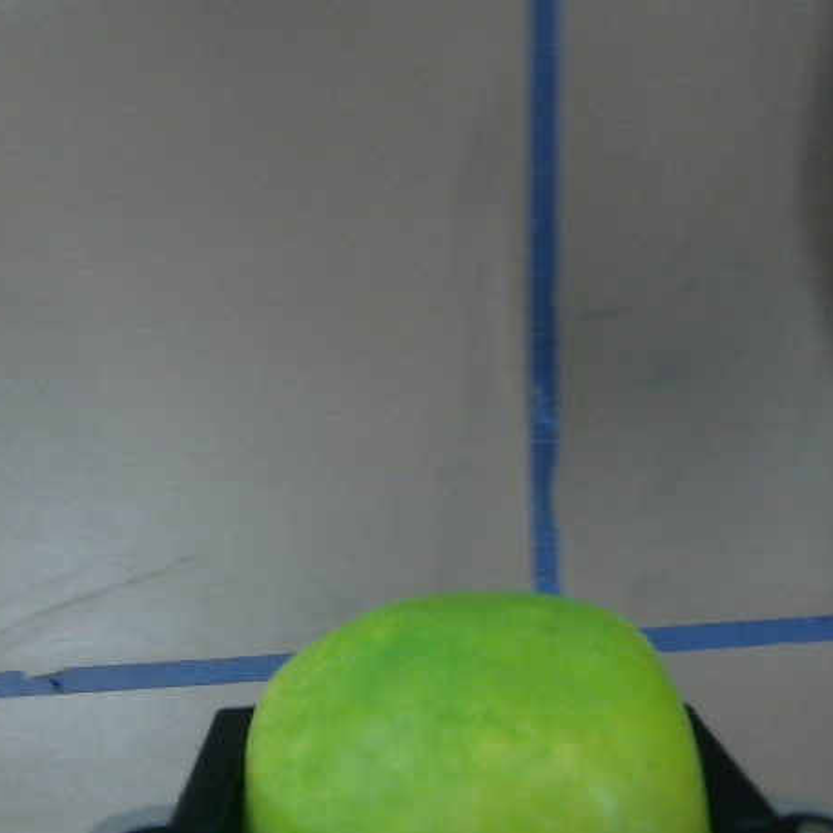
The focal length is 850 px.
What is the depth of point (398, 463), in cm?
29.8
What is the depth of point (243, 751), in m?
0.140
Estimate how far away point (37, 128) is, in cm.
27.6
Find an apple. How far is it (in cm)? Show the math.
Location: (460, 733)
Edges: (250, 733), (691, 733)
Apparent size = 691 − 250 = 441 px
True size ≈ 6.9 cm
Depth = focal length × true size ÷ apparent size = 850 × 6.9 ÷ 441 = 13.3 cm
